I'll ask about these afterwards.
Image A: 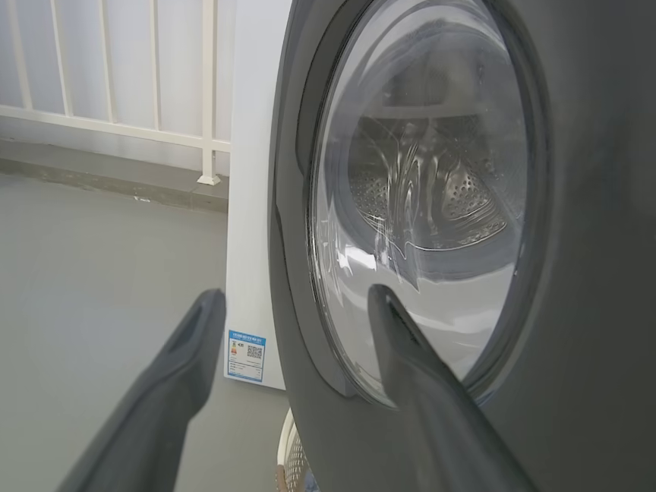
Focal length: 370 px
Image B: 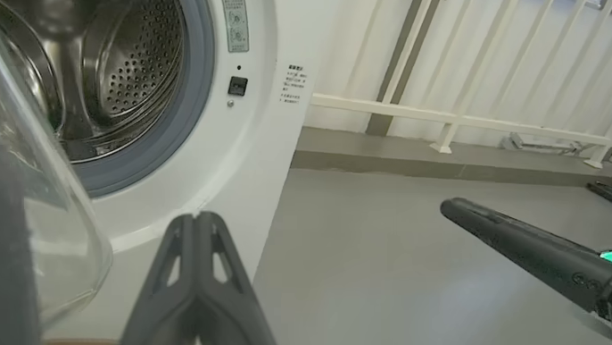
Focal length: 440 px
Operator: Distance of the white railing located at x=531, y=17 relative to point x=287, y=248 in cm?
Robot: 111.7 centimeters.
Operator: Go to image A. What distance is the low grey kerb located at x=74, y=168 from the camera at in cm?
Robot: 124.5 centimeters.
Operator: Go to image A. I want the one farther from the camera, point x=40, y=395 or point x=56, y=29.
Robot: Point x=56, y=29.
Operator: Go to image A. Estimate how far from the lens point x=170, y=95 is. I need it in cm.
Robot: 116.6 centimeters.
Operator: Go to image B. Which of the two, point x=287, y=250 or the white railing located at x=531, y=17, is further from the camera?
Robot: The white railing located at x=531, y=17.
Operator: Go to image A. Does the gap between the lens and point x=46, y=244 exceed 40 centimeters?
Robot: Yes.
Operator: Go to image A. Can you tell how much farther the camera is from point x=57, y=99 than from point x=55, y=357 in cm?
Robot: 56.9 centimeters.
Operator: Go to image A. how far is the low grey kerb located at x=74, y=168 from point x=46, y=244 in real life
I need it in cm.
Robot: 42.4 centimeters.
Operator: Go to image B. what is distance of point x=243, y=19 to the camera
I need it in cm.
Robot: 44.4 centimeters.
